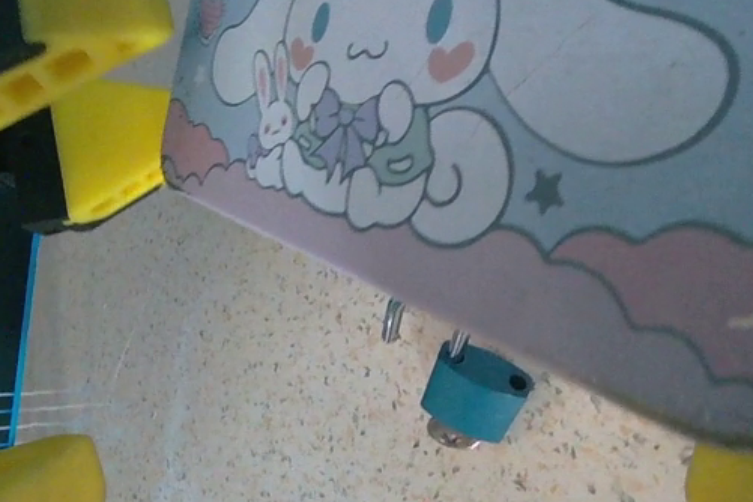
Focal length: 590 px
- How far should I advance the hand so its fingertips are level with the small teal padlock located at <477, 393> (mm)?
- Around 48 millimeters to go.
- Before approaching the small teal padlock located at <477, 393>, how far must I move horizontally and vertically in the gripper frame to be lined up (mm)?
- It's 22 millimeters right and 26 millimeters down.
